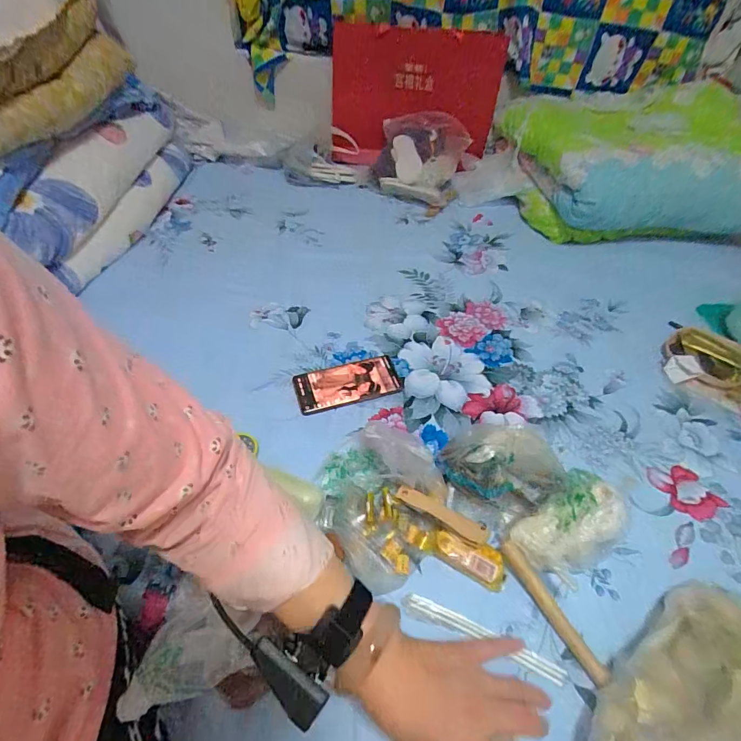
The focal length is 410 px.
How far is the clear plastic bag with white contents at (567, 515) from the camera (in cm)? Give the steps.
Edge pixels: (532, 565), (613, 487)
Real size across the view ~ 13.6 cm
Size in pixels = sqrt((613 - 532)**2 + (565 - 487)**2) = 112 px
Distance from the camera = focal length * real size / size in pixels = 410 * 13.6 / 112 = 49.8 cm
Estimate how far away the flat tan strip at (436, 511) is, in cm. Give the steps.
Edge pixels: (398, 488), (488, 541)
Real size across the view ~ 13.0 cm
Size in pixels = sqrt((488 - 398)**2 + (541 - 488)**2) = 104 px
Distance from the camera = focal length * real size / size in pixels = 410 * 13.0 / 104 = 51.2 cm
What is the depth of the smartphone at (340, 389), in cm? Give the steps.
Edge pixels: (295, 396), (395, 370)
Real size across the view ~ 16.5 cm
Size in pixels = sqrt((395 - 295)**2 + (396 - 370)**2) = 103 px
Distance from the camera = focal length * real size / size in pixels = 410 * 16.5 / 103 = 65.7 cm
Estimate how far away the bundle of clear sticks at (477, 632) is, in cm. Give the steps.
Edge pixels: (403, 599), (568, 678)
Real size across the view ~ 19.6 cm
Size in pixels = sqrt((568 - 403)**2 + (678 - 599)**2) = 183 px
Distance from the camera = focal length * real size / size in pixels = 410 * 19.6 / 183 = 43.9 cm
